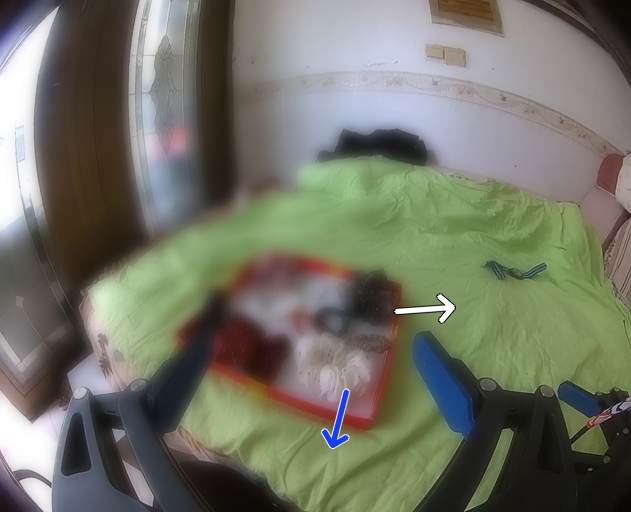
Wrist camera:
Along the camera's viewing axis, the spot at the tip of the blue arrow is 19 cm out.
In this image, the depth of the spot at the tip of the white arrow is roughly 38 cm.
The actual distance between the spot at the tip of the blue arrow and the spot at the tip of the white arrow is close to 32 cm.
